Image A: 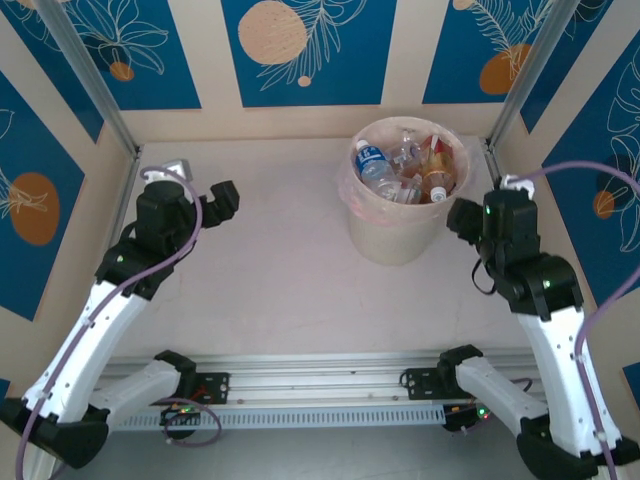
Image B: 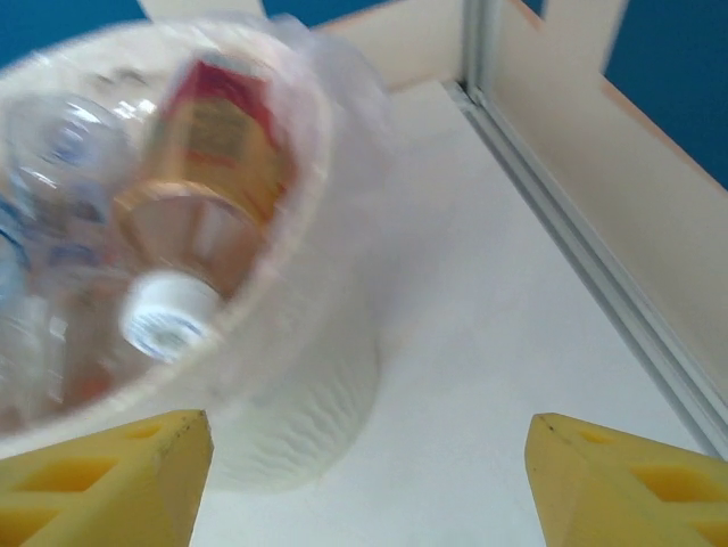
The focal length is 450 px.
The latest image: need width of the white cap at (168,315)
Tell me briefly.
About 3.2 cm across.
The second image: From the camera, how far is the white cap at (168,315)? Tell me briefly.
Roughly 15.1 cm.
